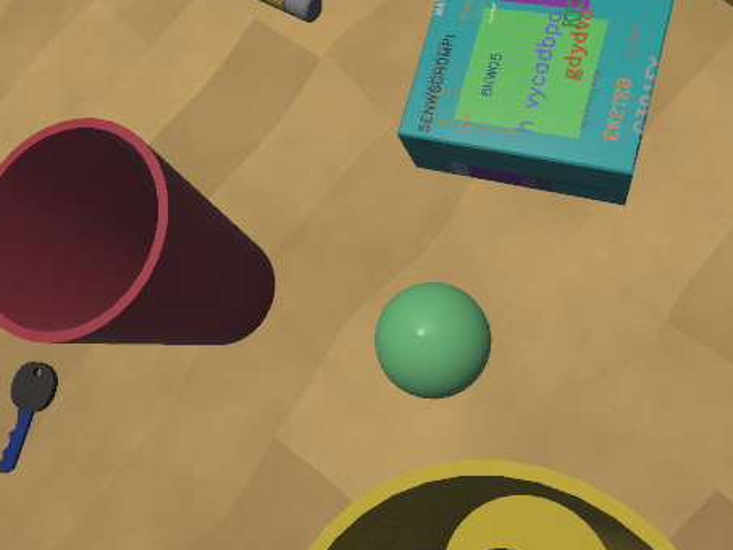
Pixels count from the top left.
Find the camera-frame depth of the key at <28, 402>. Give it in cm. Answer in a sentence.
Looking through the camera, the key at <28, 402> is about 29.2 cm away.
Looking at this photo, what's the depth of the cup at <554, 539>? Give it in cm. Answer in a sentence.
In this image, the depth of the cup at <554, 539> is roughly 22.1 cm.
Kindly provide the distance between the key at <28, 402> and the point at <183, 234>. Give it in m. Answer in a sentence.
The straight-line distance between the key at <28, 402> and the point at <183, 234> is 0.150 m.
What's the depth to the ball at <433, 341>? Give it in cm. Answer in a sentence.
From the viewpoint of this photo, the ball at <433, 341> is 21.1 cm away.
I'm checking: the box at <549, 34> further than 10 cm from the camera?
Yes.
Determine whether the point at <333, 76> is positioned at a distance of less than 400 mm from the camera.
Yes.
